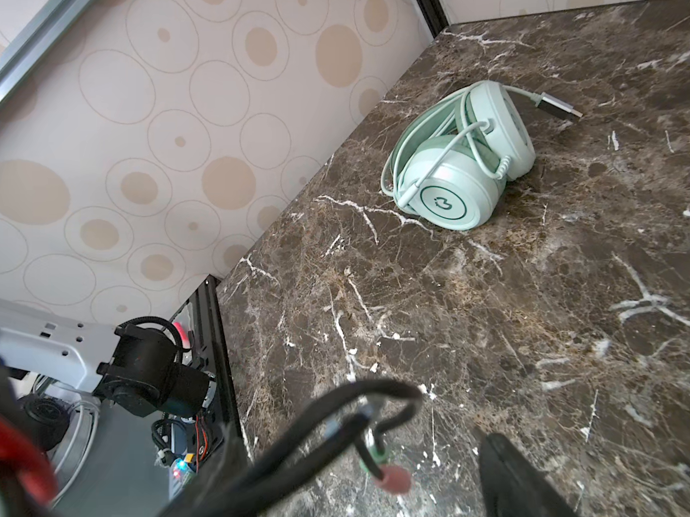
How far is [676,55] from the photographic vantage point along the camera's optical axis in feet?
1.041

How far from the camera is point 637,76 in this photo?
0.334 meters

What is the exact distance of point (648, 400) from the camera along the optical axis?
0.204 metres

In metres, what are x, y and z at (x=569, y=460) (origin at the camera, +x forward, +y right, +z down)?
(0.215, 0.152, 0.127)

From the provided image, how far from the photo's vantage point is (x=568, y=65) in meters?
0.405

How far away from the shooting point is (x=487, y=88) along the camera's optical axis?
319 mm

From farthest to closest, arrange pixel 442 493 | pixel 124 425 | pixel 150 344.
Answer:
pixel 124 425, pixel 150 344, pixel 442 493

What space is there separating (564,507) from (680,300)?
24.7cm

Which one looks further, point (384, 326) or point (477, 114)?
point (384, 326)

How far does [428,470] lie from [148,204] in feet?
2.138

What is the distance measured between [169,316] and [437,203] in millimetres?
676

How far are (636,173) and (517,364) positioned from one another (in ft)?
0.638

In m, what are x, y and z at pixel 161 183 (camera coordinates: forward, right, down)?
(0.664, -0.348, -0.134)

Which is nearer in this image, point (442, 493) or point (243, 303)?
point (442, 493)

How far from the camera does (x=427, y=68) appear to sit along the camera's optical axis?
2.095 feet

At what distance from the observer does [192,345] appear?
624mm

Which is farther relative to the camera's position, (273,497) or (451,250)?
(451,250)

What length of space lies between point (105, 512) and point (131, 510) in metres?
0.083

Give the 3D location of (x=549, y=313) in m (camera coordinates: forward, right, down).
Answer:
(0.271, 0.173, 0.044)

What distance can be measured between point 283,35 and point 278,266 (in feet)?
1.346

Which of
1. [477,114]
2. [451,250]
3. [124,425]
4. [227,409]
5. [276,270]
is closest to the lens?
[477,114]

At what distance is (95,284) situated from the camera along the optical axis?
2.274 ft

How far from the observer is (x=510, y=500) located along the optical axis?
7.3cm
